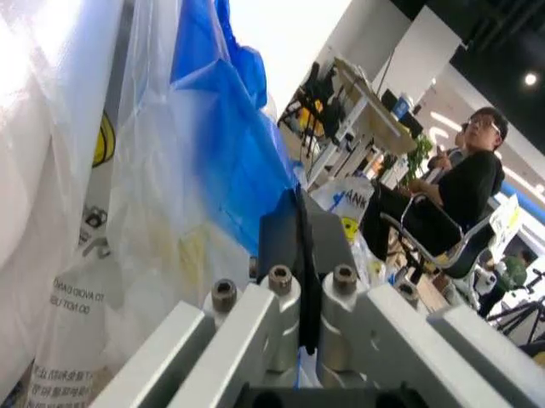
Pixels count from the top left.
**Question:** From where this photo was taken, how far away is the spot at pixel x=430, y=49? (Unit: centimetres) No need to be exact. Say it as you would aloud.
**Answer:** four hundred sixty-one centimetres

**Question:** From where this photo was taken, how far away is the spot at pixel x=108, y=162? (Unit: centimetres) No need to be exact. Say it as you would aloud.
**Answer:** twenty-six centimetres

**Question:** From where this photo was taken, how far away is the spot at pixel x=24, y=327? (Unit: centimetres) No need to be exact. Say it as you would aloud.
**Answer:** twenty centimetres

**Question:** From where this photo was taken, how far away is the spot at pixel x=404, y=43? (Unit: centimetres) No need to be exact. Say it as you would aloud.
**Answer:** four hundred seventy-three centimetres

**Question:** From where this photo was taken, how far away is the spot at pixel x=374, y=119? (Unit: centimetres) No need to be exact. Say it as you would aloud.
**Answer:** one hundred ninety-four centimetres

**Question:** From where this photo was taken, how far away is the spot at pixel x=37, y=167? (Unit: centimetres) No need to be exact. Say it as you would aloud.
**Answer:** fifteen centimetres

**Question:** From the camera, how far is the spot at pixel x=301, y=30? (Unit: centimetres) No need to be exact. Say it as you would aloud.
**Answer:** fifty-two centimetres

